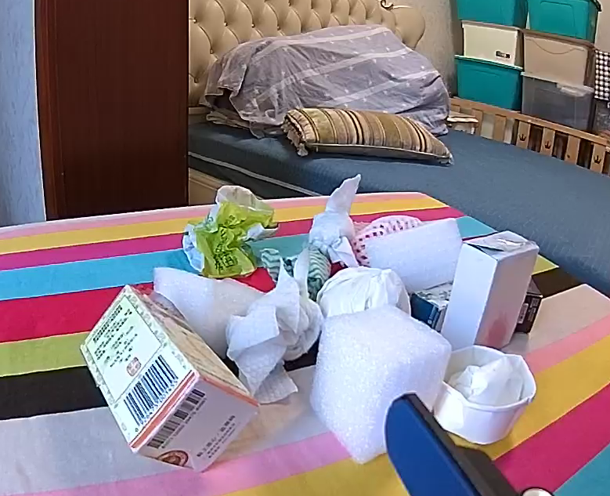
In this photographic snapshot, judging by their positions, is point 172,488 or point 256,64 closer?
point 172,488

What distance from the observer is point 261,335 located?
0.945ft

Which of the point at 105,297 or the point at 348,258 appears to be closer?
the point at 105,297

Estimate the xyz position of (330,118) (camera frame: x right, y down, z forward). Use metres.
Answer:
(0.099, -0.433, 1.604)

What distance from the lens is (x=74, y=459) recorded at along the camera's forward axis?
0.226 metres

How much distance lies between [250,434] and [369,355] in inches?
3.39

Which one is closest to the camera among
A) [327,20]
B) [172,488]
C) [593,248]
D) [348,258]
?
[172,488]

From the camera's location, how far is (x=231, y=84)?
1.809 metres

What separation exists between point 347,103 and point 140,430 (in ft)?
6.316

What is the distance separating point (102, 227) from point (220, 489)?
390 millimetres

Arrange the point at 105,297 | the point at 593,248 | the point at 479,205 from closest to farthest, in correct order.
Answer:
the point at 105,297 → the point at 593,248 → the point at 479,205

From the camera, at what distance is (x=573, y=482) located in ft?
0.815

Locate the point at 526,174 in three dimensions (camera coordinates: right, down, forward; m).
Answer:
(0.893, -0.288, 1.764)

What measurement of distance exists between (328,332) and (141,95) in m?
0.681

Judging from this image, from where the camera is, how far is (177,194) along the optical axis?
91.3 centimetres

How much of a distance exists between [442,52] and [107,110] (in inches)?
133.48

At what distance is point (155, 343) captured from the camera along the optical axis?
0.765 ft

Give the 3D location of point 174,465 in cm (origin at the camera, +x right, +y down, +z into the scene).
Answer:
(-6.2, 11.1, 22.2)

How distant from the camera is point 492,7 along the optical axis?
3.180 m

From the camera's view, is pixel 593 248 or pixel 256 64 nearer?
pixel 593 248

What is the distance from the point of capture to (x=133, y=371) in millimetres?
231

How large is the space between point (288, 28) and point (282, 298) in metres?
2.281

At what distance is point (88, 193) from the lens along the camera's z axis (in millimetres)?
788
